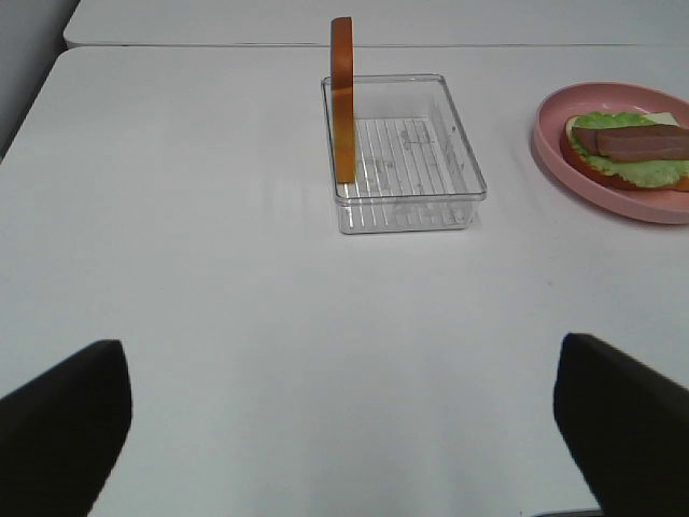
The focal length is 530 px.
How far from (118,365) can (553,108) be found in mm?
586

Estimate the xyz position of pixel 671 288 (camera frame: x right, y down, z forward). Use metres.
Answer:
(0.278, 0.045, 0.453)

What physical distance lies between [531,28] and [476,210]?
0.389m

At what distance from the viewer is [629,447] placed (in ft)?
0.313

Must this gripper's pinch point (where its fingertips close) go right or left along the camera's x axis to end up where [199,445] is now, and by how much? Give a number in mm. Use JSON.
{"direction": "left", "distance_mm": 93}

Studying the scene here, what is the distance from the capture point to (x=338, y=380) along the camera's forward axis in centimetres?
38.2

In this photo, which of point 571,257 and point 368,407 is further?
point 571,257

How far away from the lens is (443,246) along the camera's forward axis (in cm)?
47.4

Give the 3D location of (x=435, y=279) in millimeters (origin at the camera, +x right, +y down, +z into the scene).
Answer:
(79, 38, 449)

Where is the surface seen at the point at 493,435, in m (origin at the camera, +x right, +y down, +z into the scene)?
(0.102, 0.135, 0.361)

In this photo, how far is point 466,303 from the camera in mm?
434

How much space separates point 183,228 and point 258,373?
0.160 meters

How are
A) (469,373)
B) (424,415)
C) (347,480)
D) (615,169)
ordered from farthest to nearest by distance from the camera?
(615,169)
(469,373)
(424,415)
(347,480)

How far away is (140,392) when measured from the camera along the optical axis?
1.214 feet

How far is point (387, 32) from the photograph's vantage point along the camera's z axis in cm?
72.8

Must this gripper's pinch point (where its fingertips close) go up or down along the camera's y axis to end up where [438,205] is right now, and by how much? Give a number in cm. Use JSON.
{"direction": "up", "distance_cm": 5.8}

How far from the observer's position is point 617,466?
99 mm

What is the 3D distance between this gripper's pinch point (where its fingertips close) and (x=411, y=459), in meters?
0.257

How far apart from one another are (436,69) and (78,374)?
0.639m

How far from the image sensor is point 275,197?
0.506 metres

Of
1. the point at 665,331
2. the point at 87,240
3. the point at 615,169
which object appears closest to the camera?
the point at 665,331

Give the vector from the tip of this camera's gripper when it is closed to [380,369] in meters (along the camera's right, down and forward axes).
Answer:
(0.028, 0.067, 0.268)

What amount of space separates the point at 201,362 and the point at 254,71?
393mm

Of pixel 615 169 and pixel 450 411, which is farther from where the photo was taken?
pixel 615 169

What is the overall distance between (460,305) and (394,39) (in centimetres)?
43.0

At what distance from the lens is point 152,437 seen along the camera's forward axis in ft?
1.146

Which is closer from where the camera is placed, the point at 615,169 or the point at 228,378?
the point at 228,378
